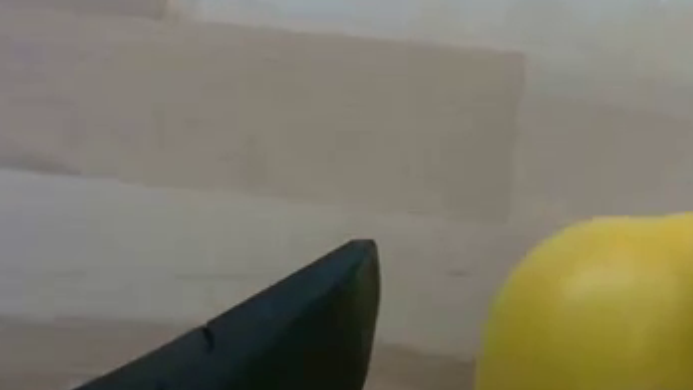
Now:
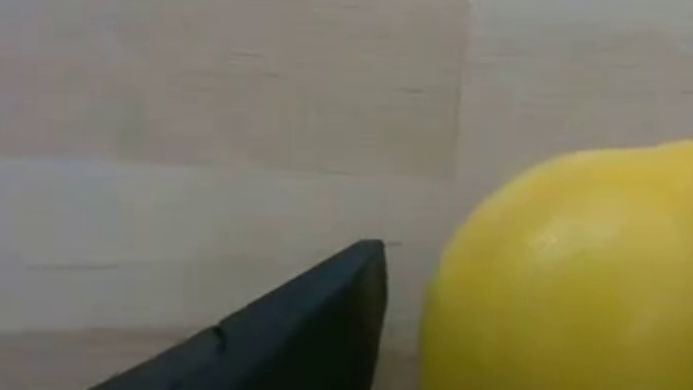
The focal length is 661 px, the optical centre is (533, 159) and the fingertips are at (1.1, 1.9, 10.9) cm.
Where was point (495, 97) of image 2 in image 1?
[540, 158]
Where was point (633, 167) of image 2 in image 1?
[644, 232]
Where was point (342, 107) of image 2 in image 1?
[420, 160]
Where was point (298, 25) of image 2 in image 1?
[386, 91]
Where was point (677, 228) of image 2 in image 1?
[675, 284]
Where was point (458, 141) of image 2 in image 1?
[511, 193]
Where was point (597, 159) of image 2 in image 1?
[616, 226]
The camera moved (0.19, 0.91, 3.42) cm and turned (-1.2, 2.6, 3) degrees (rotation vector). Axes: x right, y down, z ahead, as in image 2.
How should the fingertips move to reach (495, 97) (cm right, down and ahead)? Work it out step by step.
Same point in image 1: (540, 158)
Lens distortion: small
Without the rotation = (540, 158) rotated by (1.2, -2.6, -3) degrees = (510, 145)
Shift in y = 145 - 97 = 48 px
Pixels from centre = 145 - 159 = -14 px
Depth = (focal length · move down - pixels from centre · move ahead) / shift = (661 · 0.91 - (-14) · 3.42) / 48 = (601.51 - (-47.88)) / 48 = 649.39 / 48 = 13.5 cm
Right of the camera = (x - centre x) · depth / focal length = (495 - 533) · 13.5 / 661 = -0.8 cm
Down from the camera = (y - centre y) · depth / focal length = (97 - 159) · 13.5 / 661 = -1.3 cm
Offset = (right, down, depth) - fingertips = (-0.8, -1.3, 13.5) - (1.1, 1.9, 10.9) = (-1.9, -3.2, 2.6) cm
Is that point where the fingertips would close? no
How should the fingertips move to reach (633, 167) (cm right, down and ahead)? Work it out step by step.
Same point in image 1: (644, 232)
Lens distortion: small
Without the rotation = (644, 232) rotated by (1.2, -2.6, -3) degrees = (616, 213)
Shift in y = 213 - 167 = 46 px
Pixels from centre = 213 - 159 = 54 px
Depth = (focal length · move down - pixels from centre · move ahead) / shift = (661 · 0.91 - 54 · 3.42) / 46 = (601.51 - 184.68) / 46 = 416.83 / 46 = 9.1 cm
Right of the camera = (x - centre x) · depth / focal length = (633 - 533) · 9.1 / 661 = 1.4 cm
Down from the camera = (y - centre y) · depth / focal length = (167 - 159) · 9.1 / 661 = 0.1 cm
Offset = (right, down, depth) - fingertips = (1.4, 0.1, 9.1) - (1.1, 1.9, 10.9) = (0.3, -1.8, -1.8) cm
Is that point where the fingertips would close? no
